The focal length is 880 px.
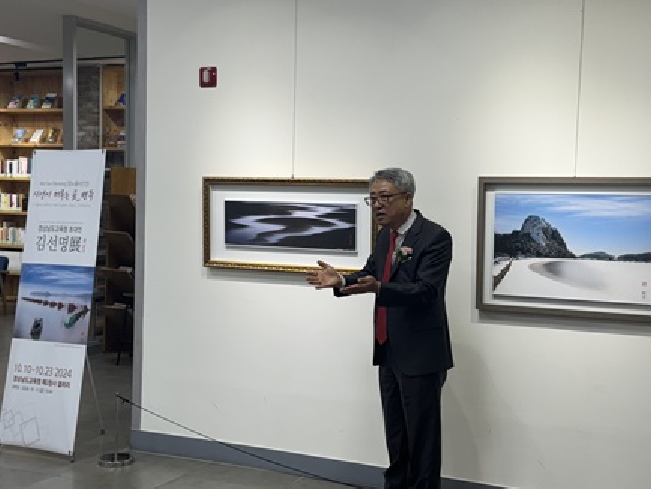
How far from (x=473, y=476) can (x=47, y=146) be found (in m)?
9.71

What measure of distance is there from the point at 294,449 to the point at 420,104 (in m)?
2.26

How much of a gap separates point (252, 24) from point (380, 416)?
2541 mm

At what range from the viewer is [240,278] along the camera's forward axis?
5.67 m

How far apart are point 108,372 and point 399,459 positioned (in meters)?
4.56

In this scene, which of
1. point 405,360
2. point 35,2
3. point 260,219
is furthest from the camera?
point 35,2

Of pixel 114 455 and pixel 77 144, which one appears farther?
pixel 77 144

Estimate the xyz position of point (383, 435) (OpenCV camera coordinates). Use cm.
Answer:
(34, 114, 526)

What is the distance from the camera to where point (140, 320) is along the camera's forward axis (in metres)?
6.01

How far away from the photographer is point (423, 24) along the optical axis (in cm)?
504

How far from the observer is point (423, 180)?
5084 mm

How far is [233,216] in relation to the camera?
566 centimetres

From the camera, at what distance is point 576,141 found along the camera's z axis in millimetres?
4696

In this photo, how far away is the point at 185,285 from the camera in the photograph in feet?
19.1

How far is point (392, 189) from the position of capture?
4.45 meters

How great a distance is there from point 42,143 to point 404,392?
987 centimetres

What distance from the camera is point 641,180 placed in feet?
14.8

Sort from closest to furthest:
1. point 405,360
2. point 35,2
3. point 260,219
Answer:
point 405,360 < point 260,219 < point 35,2

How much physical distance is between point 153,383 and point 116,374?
265 centimetres

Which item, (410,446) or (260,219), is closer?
(410,446)

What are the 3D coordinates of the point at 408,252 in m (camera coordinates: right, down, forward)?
(0.42, 0.04, 4.44)

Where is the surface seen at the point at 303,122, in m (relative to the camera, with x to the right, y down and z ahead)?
(-0.13, -0.75, 5.43)

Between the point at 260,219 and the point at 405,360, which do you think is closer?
the point at 405,360
